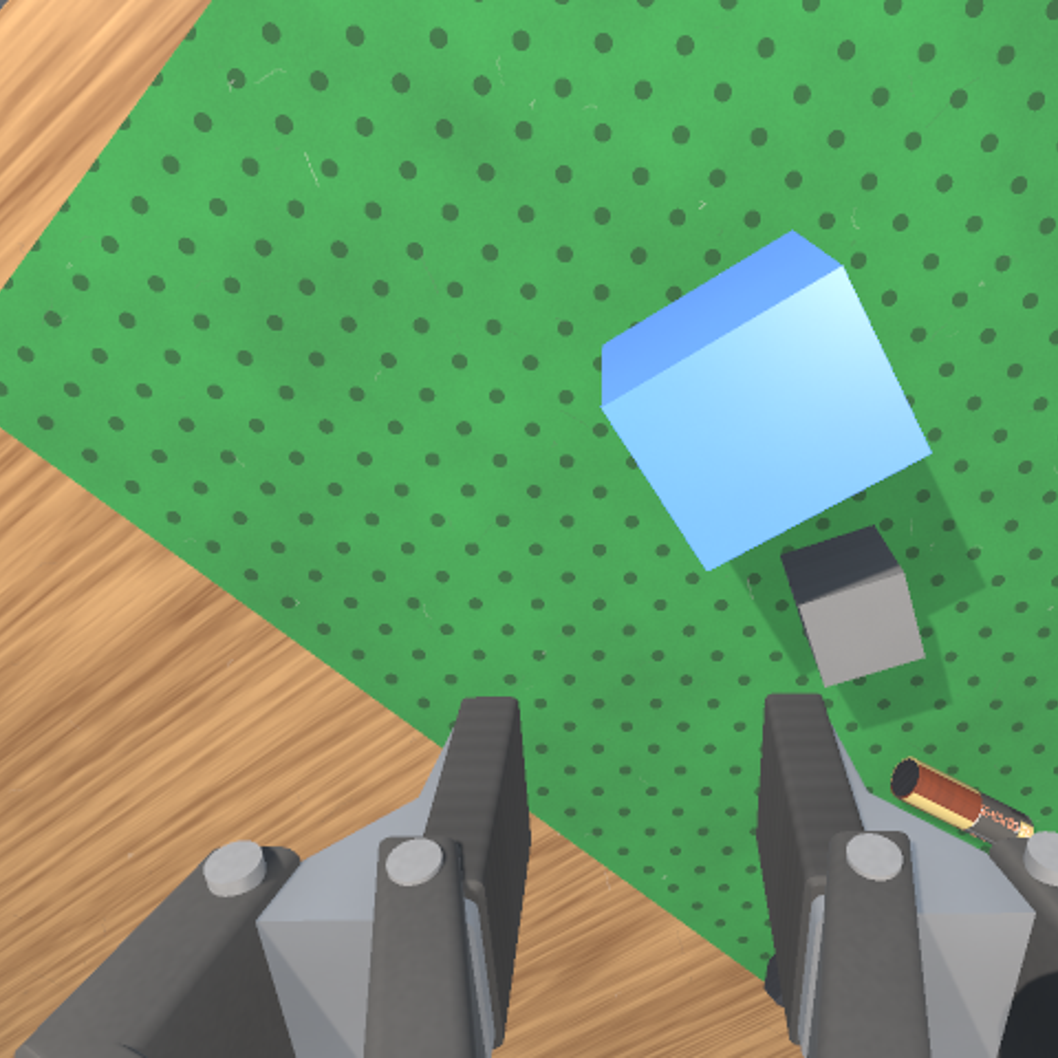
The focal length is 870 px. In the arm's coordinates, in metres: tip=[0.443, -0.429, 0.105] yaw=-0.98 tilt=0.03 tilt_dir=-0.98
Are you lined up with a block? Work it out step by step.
Block: pixel (759, 400)
Where the gripper would land: (622, 389)
Error right in the picture: about 0.027 m
Error up in the picture: about 0.013 m
Picture right, in the arm's axes = (cos(yaw), sin(yaw)) = (cos(-0.98), sin(-0.98)) = (0.557, -0.830)
Picture up, in the arm's axes = (-sin(yaw), cos(yaw)) = (0.830, 0.557)
Move = error right * picture right + error up * picture up = 0.027 * (0.557, -0.830) + 0.013 * (0.830, 0.557) = (0.026, -0.015) m
Target = tip + move = (0.443, -0.429) + (0.026, -0.015) = (0.469, -0.444) m
Length of the move = sqrt(0.026^2 + (-0.015)^2) = 0.030 m
Lined up (within 0.02 m)? 0.030 >= 0.02, so no
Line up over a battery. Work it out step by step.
Battery: pixel (957, 803)
Where the gripper would land: (622, 389)
Error right in the picture: about 0.105 m
Error up in the picture: about -0.136 m
Picture right, in the arm's axes = (cos(yaw), sin(yaw)) = (cos(-0.98), sin(-0.98)) = (0.557, -0.830)
Picture up, in the arm's axes = (-sin(yaw), cos(yaw)) = (0.830, 0.557)
Move = error right * picture right + error up * picture up = 0.105 * (0.557, -0.830) + (-0.136) * (0.830, 0.557) = (-0.054, -0.163) m
Target = tip + move = (0.443, -0.429) + (-0.054, -0.163) = (0.389, -0.592) m
Length of the move = sqrt((-0.054)^2 + (-0.163)^2) = 0.172 m
Lined up before moving (within 0.02 m)? 0.172 >= 0.02, so no
